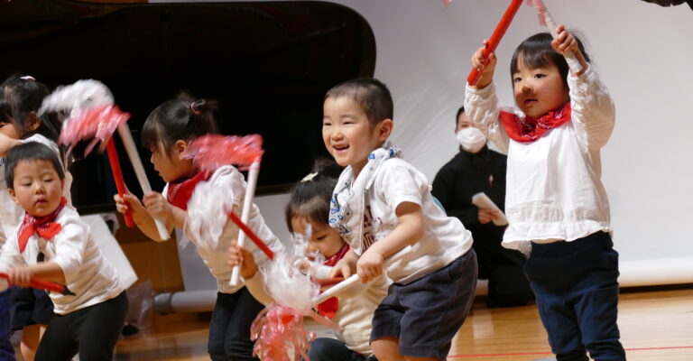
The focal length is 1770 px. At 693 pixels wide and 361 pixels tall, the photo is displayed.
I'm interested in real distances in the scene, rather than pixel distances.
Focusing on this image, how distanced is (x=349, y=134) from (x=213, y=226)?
47cm

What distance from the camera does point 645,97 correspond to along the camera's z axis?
359 inches

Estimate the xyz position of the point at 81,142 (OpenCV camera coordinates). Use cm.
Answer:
(-125, -18, 834)

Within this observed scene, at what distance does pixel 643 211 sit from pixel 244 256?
565cm

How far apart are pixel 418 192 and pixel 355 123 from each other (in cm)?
35

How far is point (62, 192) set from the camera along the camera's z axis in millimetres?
5137

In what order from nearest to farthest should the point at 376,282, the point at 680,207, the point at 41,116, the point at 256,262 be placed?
1. the point at 256,262
2. the point at 376,282
3. the point at 41,116
4. the point at 680,207

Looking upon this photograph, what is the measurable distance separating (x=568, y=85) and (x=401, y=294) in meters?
0.64

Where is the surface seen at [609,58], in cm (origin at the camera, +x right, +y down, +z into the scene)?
(137, -64, 923)

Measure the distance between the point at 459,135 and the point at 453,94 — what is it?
27.0 inches

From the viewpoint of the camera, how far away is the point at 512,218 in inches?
166

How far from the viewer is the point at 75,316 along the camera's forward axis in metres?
5.04

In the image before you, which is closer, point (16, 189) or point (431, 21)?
point (16, 189)

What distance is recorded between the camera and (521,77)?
424 cm

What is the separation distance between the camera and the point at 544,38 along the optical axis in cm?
418

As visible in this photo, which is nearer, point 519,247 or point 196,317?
point 519,247

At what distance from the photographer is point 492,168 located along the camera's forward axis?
29.8 feet

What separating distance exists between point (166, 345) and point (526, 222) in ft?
15.4

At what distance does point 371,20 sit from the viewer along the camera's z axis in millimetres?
9961

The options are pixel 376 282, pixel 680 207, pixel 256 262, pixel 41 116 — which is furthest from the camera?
pixel 680 207

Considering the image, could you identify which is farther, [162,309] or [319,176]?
[162,309]

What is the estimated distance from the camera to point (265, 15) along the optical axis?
922 centimetres

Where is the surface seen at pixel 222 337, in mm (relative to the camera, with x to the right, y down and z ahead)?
(-357, 453, 5090)
